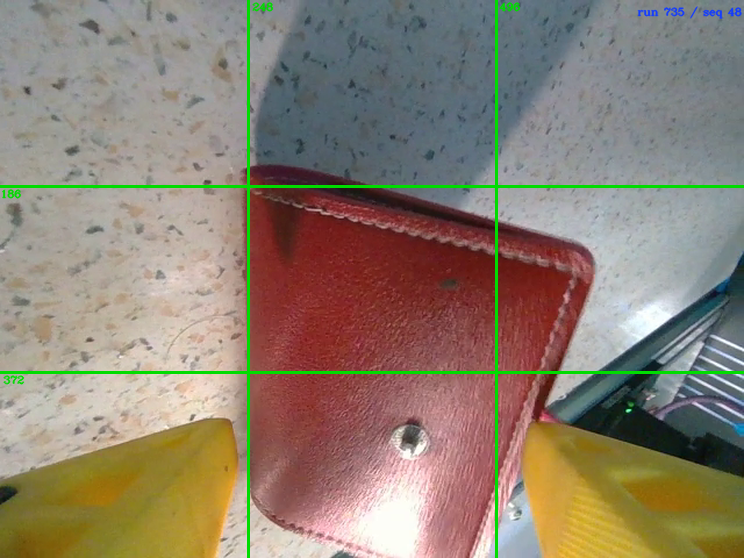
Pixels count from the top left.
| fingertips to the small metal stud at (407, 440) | 15 millimeters |
